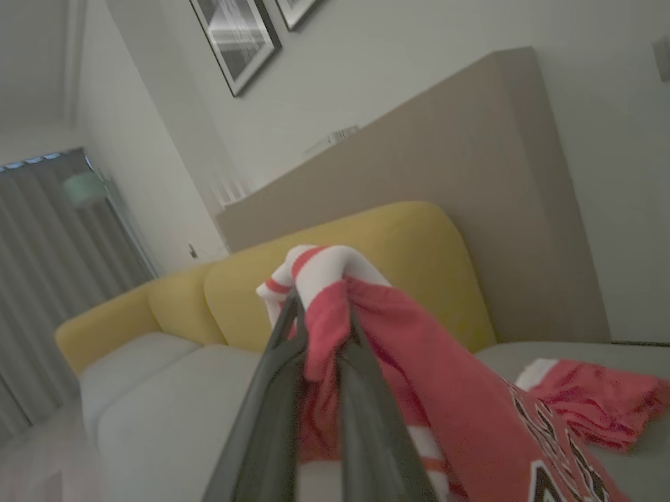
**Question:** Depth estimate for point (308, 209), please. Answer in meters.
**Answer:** ~1.28 meters

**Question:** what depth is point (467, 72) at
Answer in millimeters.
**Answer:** ~737 millimeters

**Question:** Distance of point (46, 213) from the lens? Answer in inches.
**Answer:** ~115 inches

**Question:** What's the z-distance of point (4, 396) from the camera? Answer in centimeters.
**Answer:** ~251 centimeters

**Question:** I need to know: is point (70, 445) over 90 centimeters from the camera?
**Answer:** Yes

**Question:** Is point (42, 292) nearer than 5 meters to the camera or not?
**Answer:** Yes

